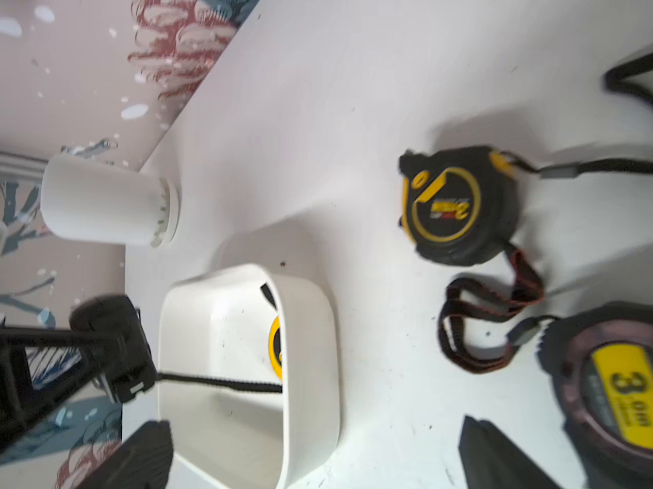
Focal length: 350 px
How far forward is the white storage box at [251, 441], measured from the fingertips along where the gripper points? I need it in mm.
Answer:
164
State whether the white storage box at [251, 441] appears left or right of the gripper.
Answer:
left
Where is the white storage box at [251, 441] vertically relative to where my hand is pointing, in the wrist camera image? I need it in mm. Positive means up.
Answer:
-237
